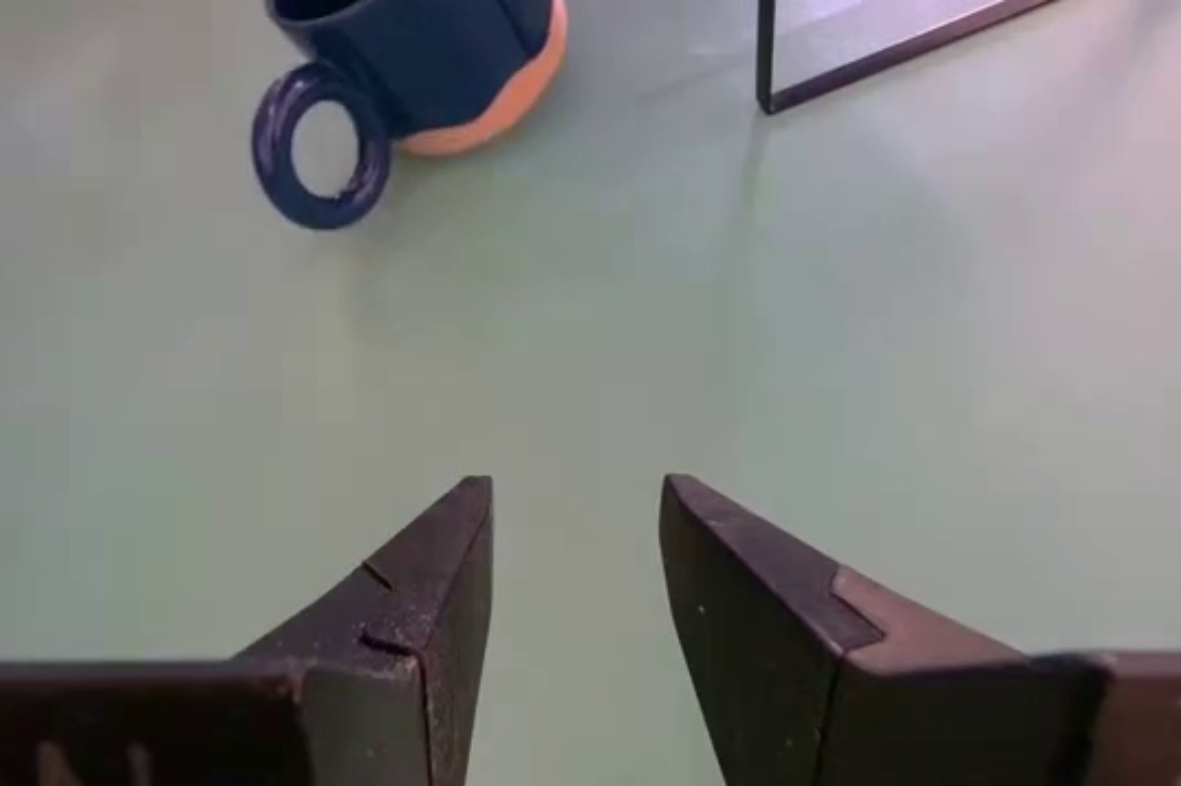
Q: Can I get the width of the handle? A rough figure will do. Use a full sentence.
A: The handle has a width of 55 mm.
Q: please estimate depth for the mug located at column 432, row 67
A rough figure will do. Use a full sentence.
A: In this image, the depth of the mug located at column 432, row 67 is roughly 279 mm.
